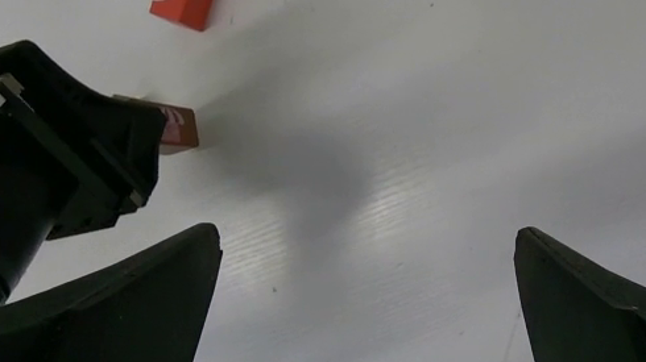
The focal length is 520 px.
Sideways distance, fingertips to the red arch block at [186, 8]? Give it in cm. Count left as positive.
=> 14.3
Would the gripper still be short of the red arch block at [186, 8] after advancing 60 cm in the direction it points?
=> No
